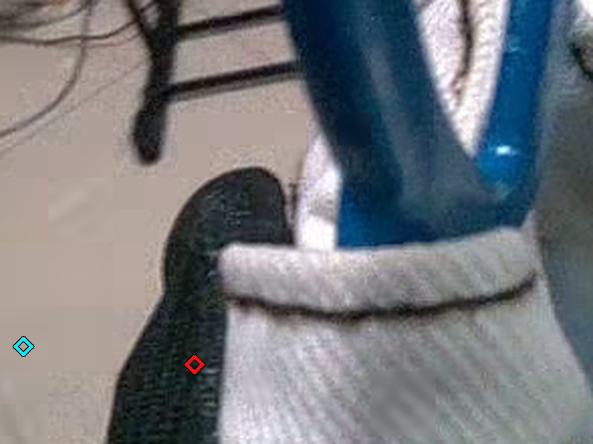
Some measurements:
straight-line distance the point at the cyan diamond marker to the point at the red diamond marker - 0.97 metres
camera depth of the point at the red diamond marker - 0.07 metres
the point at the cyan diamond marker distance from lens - 0.97 metres
